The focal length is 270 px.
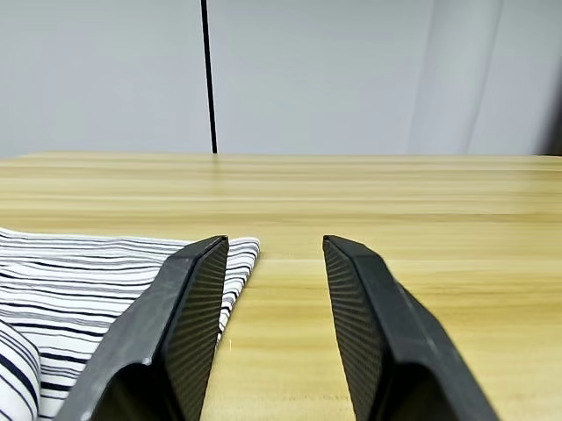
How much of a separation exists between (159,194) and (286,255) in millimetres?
270

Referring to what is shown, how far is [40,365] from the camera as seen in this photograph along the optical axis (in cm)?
13.7

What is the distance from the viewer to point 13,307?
17.7 cm

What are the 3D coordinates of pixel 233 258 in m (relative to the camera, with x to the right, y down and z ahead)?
(-0.042, 0.029, 0.236)

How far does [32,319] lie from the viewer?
0.554 feet

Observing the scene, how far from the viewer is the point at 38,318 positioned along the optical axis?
170 mm

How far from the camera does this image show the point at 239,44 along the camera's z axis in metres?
0.89

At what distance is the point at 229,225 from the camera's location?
1.055 ft

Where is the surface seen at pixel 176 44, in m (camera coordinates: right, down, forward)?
(-0.340, -0.600, 0.879)

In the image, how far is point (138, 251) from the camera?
0.25 m

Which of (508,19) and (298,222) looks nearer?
(298,222)

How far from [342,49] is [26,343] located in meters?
1.07

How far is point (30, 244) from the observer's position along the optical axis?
0.26 metres

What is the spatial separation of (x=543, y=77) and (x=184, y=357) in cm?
141.4

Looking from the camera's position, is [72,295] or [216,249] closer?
[216,249]

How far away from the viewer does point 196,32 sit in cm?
87.0

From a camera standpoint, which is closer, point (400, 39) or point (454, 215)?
point (454, 215)

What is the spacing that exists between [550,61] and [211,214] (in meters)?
1.31

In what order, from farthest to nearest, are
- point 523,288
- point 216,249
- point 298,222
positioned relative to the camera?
1. point 298,222
2. point 523,288
3. point 216,249

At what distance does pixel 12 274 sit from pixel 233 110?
0.88 metres

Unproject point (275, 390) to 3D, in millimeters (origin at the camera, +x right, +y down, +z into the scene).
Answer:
(-3, 83, 135)

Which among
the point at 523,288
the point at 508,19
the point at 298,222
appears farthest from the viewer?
the point at 508,19

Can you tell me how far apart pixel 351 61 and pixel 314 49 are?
0.13 m
